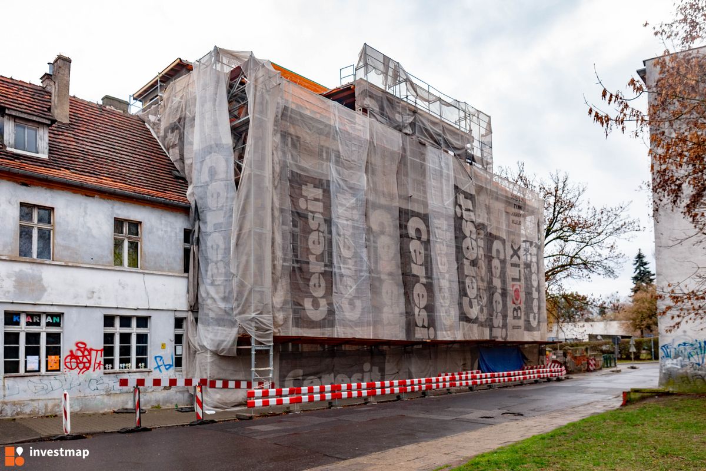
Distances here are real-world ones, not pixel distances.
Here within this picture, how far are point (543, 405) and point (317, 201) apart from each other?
9.29 meters

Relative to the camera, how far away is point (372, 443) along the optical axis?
11.6 m

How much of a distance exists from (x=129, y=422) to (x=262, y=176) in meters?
7.52

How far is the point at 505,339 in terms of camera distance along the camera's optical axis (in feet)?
96.5

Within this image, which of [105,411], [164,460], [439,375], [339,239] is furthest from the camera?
[439,375]

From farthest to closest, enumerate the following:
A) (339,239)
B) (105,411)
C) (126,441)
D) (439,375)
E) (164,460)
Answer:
(439,375) > (339,239) > (105,411) > (126,441) > (164,460)

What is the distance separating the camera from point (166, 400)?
1797 centimetres

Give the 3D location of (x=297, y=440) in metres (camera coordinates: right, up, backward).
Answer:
(-1.07, -3.92, -11.94)

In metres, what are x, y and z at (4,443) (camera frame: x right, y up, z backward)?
(-6.31, -3.77, -11.27)

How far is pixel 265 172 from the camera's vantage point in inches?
717

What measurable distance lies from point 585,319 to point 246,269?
200 feet

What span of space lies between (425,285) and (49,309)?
1347 centimetres

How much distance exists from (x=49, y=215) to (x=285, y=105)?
24.8ft

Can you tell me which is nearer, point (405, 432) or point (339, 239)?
point (405, 432)

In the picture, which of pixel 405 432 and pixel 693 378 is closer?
pixel 405 432

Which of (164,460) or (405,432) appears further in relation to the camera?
(405,432)

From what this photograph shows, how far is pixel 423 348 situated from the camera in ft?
80.9

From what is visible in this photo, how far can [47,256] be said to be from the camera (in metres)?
16.2

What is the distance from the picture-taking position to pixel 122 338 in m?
17.5

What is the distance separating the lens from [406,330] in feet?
75.5

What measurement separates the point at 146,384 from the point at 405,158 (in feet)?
44.9

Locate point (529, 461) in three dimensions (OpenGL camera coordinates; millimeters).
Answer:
(2443, -3118, -8602)

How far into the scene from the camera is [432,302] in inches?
958
